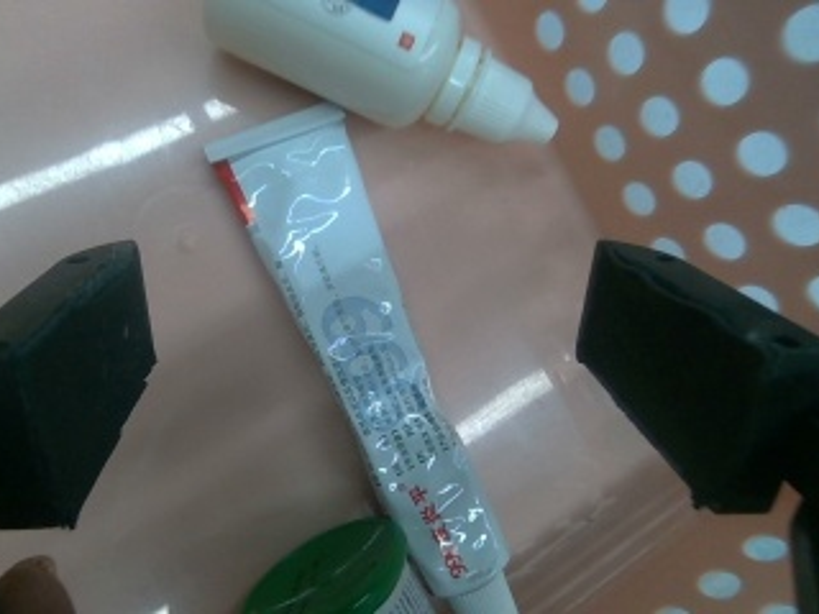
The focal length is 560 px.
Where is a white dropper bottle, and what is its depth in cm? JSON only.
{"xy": [369, 47], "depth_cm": 11.3}
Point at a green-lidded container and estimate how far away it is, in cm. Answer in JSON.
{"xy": [333, 576], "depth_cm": 11.2}
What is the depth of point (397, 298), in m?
0.133
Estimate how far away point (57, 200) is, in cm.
12.9
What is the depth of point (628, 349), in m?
0.087
